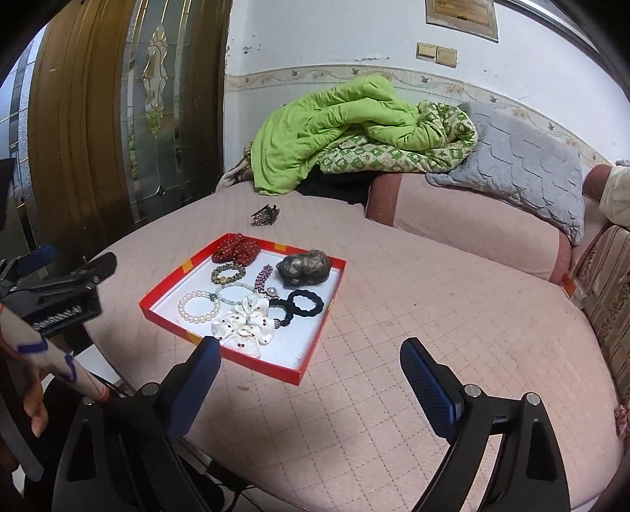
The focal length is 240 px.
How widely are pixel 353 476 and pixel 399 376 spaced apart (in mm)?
148

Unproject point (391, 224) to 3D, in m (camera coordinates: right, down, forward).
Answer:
(0.260, -0.157, 0.751)

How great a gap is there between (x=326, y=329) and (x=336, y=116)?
72.7cm

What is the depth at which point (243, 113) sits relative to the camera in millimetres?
1082

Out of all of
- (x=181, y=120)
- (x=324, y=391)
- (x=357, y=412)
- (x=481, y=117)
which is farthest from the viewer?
(x=181, y=120)

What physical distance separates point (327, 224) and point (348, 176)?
24.3 cm

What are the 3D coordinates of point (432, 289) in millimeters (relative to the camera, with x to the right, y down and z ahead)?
(253, 35, 461)

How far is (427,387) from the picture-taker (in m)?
0.079

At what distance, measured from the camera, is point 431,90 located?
0.683m

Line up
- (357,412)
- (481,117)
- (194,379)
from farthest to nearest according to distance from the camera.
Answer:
(481,117) > (357,412) > (194,379)

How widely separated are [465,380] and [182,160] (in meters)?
1.312

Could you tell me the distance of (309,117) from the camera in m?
0.764

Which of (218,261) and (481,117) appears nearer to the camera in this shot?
(218,261)

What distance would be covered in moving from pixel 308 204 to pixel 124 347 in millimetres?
657

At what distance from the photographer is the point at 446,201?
654 millimetres

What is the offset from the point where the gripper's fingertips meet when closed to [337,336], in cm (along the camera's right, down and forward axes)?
(3.6, 5.6, 20.9)

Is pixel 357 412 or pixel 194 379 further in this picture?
pixel 357 412

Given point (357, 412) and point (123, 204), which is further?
point (123, 204)

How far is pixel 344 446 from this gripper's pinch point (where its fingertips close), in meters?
0.165

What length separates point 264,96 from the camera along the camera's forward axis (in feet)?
3.238

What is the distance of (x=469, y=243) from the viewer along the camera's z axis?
2.151 feet

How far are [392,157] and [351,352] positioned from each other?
2.092 ft

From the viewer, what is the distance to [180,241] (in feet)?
1.728

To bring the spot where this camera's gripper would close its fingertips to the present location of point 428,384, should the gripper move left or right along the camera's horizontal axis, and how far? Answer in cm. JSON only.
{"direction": "right", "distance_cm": 4.4}

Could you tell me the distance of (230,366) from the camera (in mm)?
270

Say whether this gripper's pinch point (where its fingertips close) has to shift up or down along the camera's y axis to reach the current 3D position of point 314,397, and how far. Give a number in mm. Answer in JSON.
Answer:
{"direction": "down", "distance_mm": 107}

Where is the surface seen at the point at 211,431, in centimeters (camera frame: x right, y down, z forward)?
(-10.7, 16.9, 20.1)
